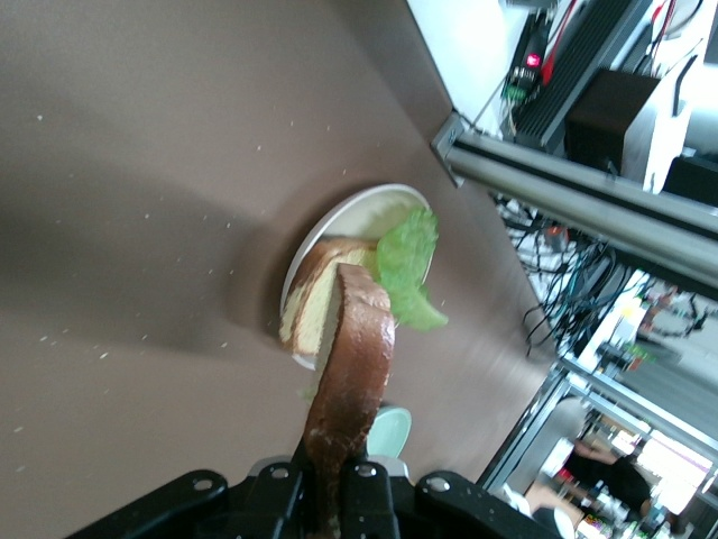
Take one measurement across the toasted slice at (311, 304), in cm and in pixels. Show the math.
Real span: about 11.0 cm
Endpoints: (283, 344), (358, 239)
Apparent span = sqrt((358 - 283)^2 + (344 - 239)^2) = 129 px
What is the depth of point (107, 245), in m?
0.265
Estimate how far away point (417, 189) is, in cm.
46.1
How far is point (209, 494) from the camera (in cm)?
10.5
